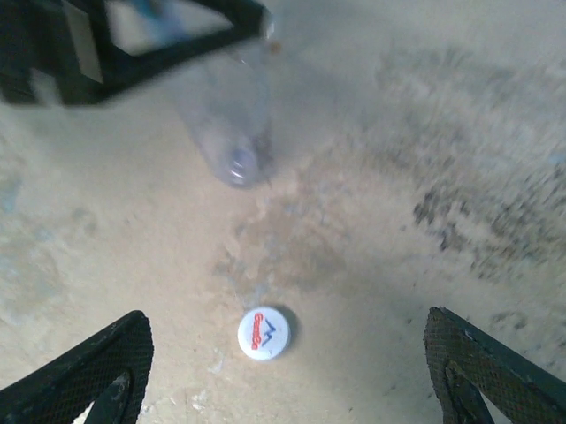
Prompt: Depth to the loose cap at 263,332, please. Reply in plain English.
Response: The camera sees the loose cap at 263,332 at a depth of 8.3 inches.

Prompt: Depth to pixel 422,399, please. Reply in plain English.
Response: The camera sees pixel 422,399 at a depth of 7.8 inches.

Prompt: Depth to pixel 524,159, please. Reply in plain English.
Response: The camera sees pixel 524,159 at a depth of 10.7 inches.

